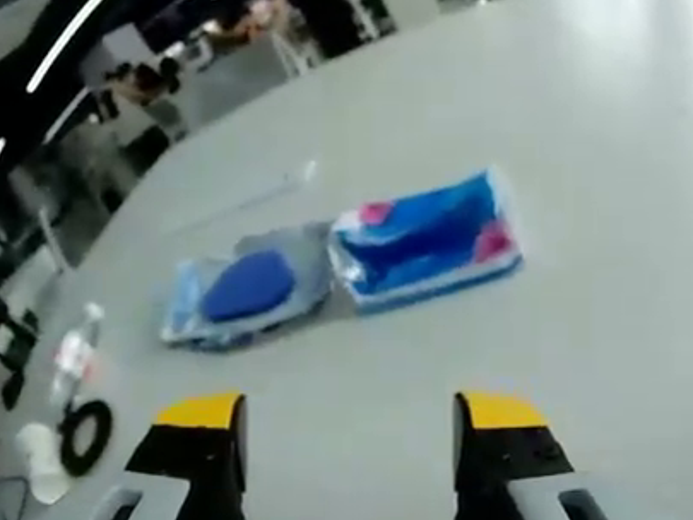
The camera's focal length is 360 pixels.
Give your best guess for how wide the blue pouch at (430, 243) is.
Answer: 13.4 cm
